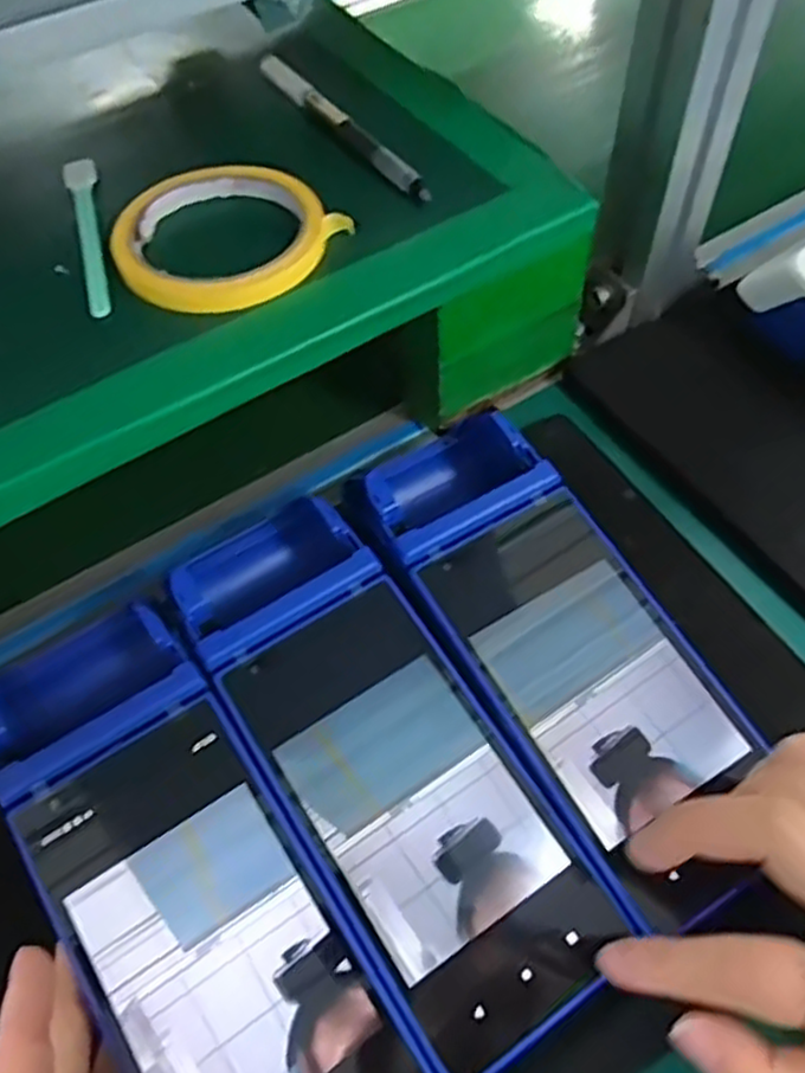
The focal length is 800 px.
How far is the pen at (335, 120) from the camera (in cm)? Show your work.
Opposite edges: (261, 59), (430, 199)
Physical size parallel to the image plane ≈ 10.9 cm
Size in the image = √((430 − 261)² + (199 − 59)²) = 219 px
Distance from the camera = focal length × physical size / size in the image = 800 × 10.9 / 219 = 39.8 cm
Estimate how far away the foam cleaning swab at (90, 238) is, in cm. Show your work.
Opposite edges: (77, 160), (107, 316)
Physical size parallel to the image plane ≈ 7.3 cm
Size in the image = √((107 − 77)² + (316 − 160)²) = 159 px
Distance from the camera = focal length × physical size / size in the image = 800 × 7.3 / 159 = 36.7 cm
